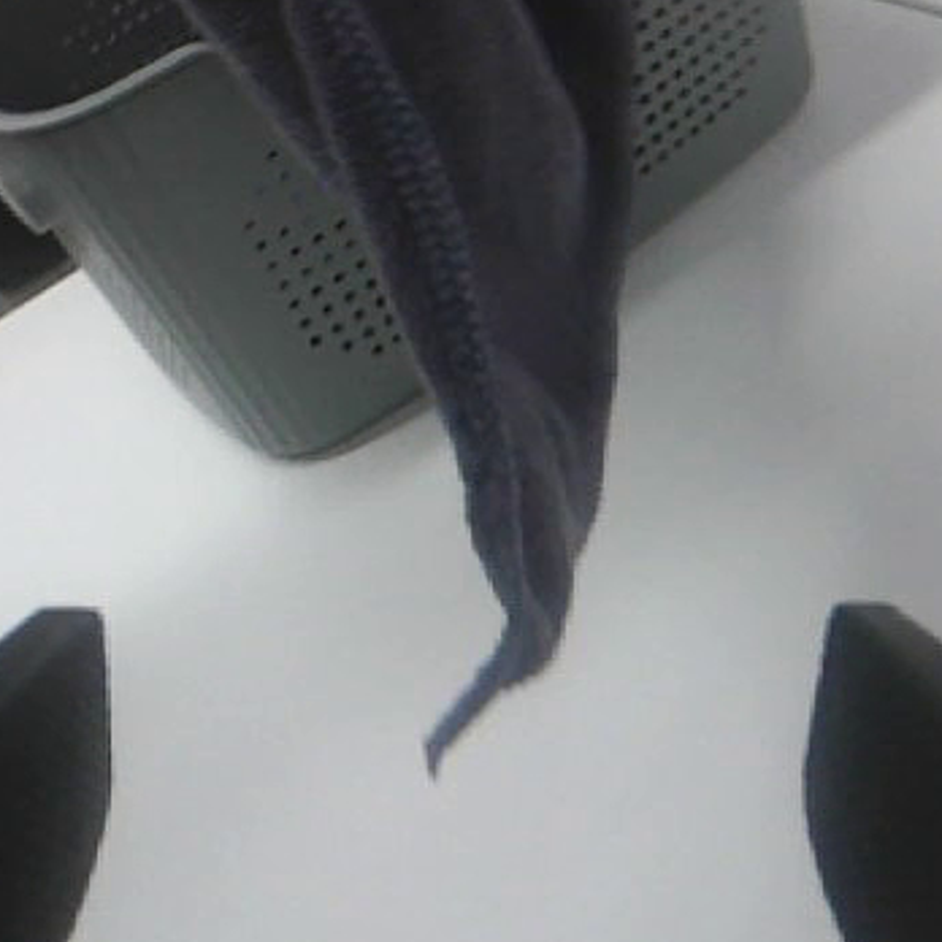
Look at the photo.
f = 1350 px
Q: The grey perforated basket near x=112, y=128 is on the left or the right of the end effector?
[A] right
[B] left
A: B
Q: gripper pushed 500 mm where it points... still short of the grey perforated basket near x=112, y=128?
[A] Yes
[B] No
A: B
